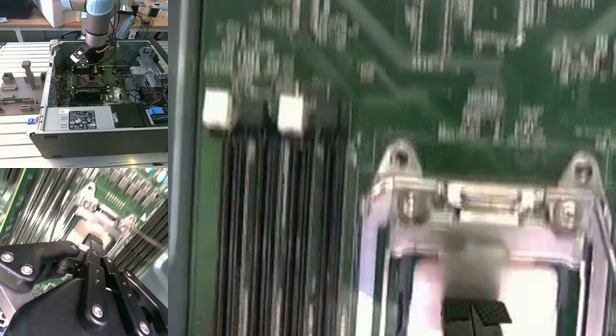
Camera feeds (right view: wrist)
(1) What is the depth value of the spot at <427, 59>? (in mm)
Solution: Close to 164mm.
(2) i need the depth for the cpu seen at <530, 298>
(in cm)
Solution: It's roughly 16.3cm from the lens.
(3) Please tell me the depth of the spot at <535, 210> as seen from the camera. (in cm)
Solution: The camera is 16.2cm from the spot at <535, 210>.
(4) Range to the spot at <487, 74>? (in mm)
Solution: The spot at <487, 74> sits about 163mm away.
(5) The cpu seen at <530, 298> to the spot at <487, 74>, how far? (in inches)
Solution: roughly 2.7in
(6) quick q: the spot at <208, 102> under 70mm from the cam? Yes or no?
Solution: No
